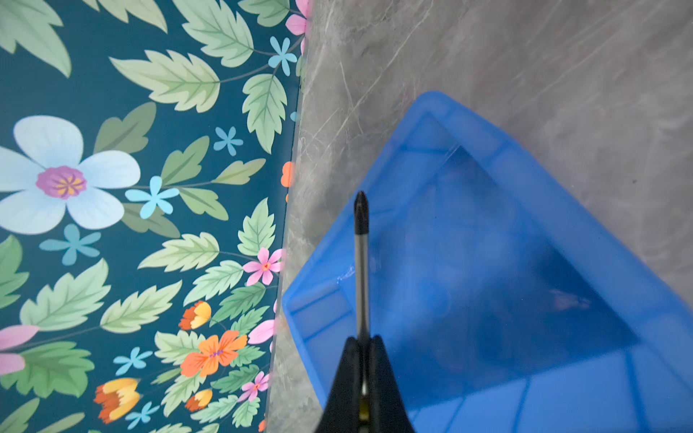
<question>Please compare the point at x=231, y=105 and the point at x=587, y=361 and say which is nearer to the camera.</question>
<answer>I'd say the point at x=587, y=361.</answer>
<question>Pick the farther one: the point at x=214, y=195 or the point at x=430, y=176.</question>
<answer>The point at x=214, y=195, it's more distant.</answer>
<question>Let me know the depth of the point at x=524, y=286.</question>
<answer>That's 5.0 inches.</answer>
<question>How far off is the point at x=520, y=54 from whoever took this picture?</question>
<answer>It's roughly 4.8 inches from the lens.</answer>
